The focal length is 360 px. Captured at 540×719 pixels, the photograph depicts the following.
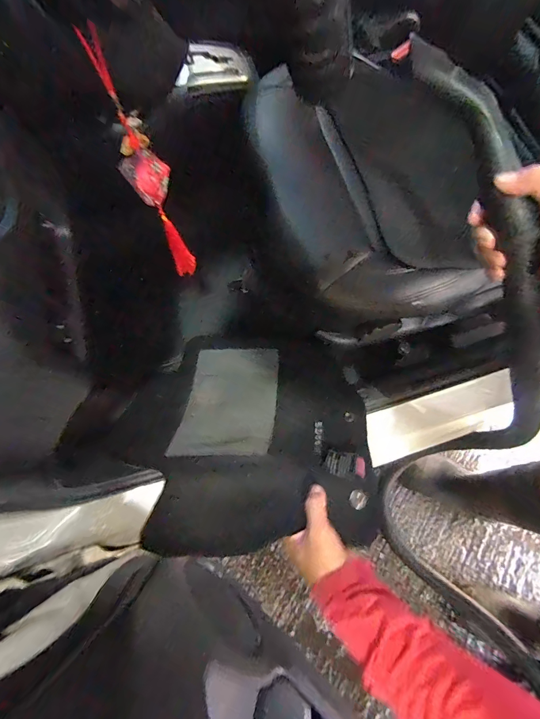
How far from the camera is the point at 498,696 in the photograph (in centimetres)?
31.0

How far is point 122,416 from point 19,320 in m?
0.22

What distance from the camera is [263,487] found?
1.752ft

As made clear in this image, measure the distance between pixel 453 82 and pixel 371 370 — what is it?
18.49 inches

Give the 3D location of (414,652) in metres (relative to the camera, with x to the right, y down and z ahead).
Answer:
(0.137, 0.277, 0.340)

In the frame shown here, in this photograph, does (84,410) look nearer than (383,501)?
Yes

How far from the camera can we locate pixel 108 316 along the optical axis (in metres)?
0.67

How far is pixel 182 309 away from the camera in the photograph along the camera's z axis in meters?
0.75

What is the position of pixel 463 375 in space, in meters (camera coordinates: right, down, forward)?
(0.361, 0.030, 0.672)

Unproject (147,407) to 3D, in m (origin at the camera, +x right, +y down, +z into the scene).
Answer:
(-0.223, 0.087, 0.654)

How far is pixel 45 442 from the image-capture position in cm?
51.1

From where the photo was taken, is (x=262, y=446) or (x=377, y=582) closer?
(x=377, y=582)

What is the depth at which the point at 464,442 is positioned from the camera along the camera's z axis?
755mm

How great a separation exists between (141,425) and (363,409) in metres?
0.41

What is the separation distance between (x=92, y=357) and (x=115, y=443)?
0.17 metres

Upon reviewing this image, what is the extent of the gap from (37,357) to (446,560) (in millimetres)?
999

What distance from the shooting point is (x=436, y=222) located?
564mm

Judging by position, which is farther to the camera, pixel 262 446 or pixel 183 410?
pixel 183 410

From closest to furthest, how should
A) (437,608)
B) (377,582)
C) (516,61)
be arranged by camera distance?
(377,582), (516,61), (437,608)

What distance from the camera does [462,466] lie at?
3.101ft

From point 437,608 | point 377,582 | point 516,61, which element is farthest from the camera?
point 437,608

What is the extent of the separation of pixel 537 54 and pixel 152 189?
2.155 feet

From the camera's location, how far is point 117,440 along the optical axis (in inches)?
22.99
